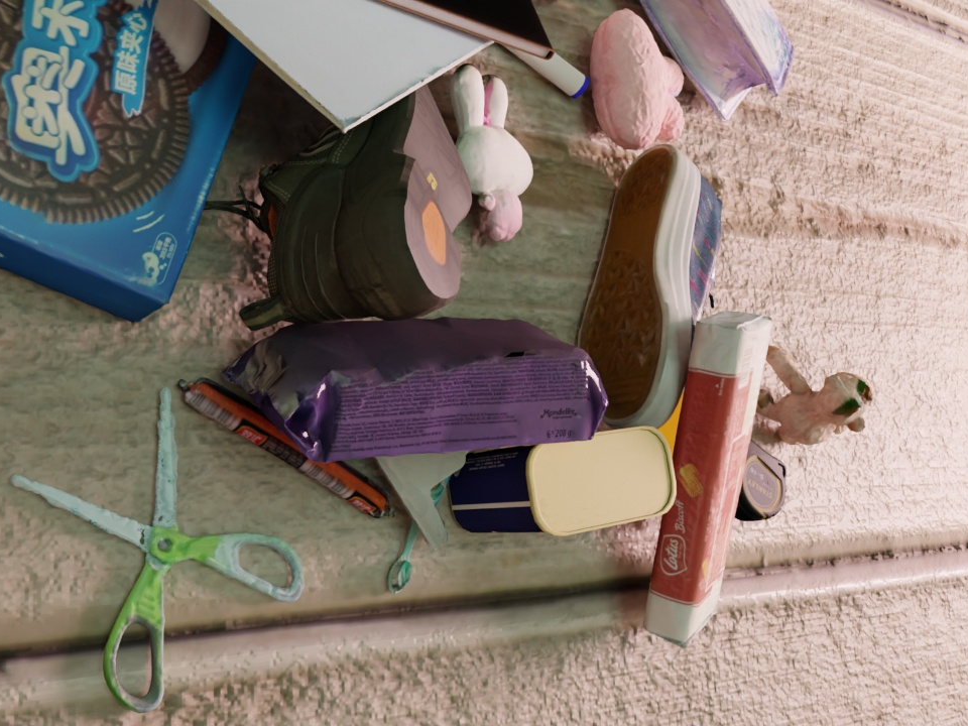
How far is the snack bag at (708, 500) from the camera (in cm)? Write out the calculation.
Edge pixels: (736, 311), (672, 642)
Actual size parallel to the image plane: about 23.1 cm
Size in the image = sqrt((736 - 672)^2 + (642 - 311)^2) = 337 px
Focal length: about 930 px
Depth = focal length * actual size / size in the image = 930 * 23.1 / 337 = 63.7 cm
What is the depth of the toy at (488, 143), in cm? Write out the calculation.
Edge pixels: (468, 64), (511, 239)
Actual size parallel to the image plane: about 12.5 cm
Size in the image = sqrt((511 - 468)^2 + (239 - 64)^2) = 180 px
Depth = focal length * actual size / size in the image = 930 * 12.5 / 180 = 64.6 cm
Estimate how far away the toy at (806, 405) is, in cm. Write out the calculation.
Edge pixels: (758, 394), (865, 424)
Actual size parallel to the image plane: about 8.9 cm
Size in the image = sqrt((865 - 758)^2 + (424 - 394)^2) = 111 px
Depth = focal length * actual size / size in the image = 930 * 8.9 / 111 = 74.6 cm
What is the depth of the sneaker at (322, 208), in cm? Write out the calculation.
Edge pixels: (239, 313), (472, 203)
Actual size parallel to the image plane: about 15.3 cm
Size in the image = sqrt((472 - 239)^2 + (313 - 203)^2) = 258 px
Depth = focal length * actual size / size in the image = 930 * 15.3 / 258 = 55.2 cm
